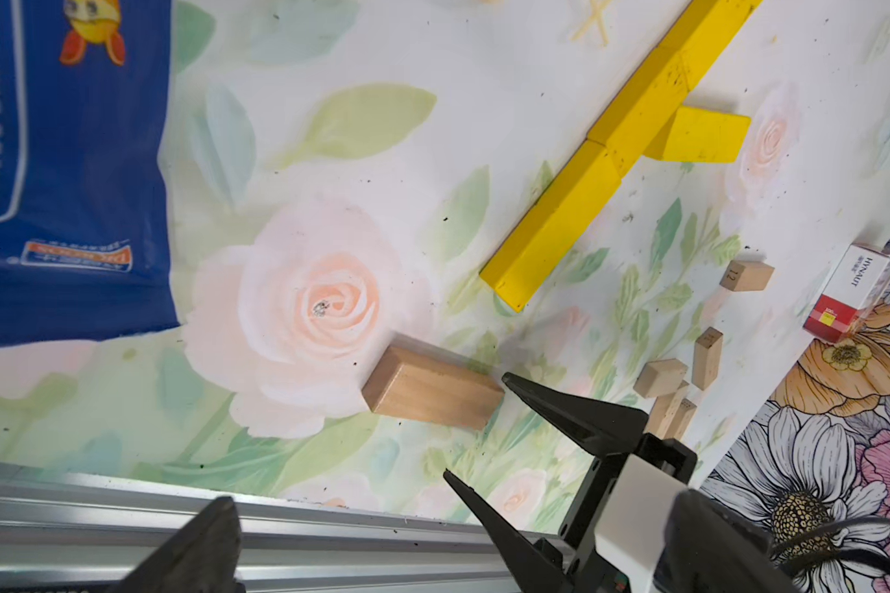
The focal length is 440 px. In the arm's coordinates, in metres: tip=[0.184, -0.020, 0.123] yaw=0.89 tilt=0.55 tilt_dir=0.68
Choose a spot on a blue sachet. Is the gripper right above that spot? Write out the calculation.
Blue sachet: pixel (17, 121)
Where the gripper would land: (312, 266)
Gap right in the picture: about -0.057 m
Gap up in the picture: about 0.071 m
Picture right, in the arm's axes = (cos(yaw), sin(yaw)) = (cos(0.89), sin(0.89)) = (0.629, 0.777)
Picture up, in the arm's axes = (-sin(yaw), cos(yaw)) = (-0.777, 0.629)
Move = gap right * picture right + gap up * picture up = -0.057 * (0.629, 0.777) + 0.071 * (-0.777, 0.629) = (-0.091, 0.000) m
Target = tip + move = (0.184, -0.020) + (-0.091, 0.000) = (0.093, -0.020) m
Length of the move = sqrt((-0.091)^2 + 0.000^2) = 0.091 m
Lined up (within 0.02 m)? 0.091 >= 0.02, so no
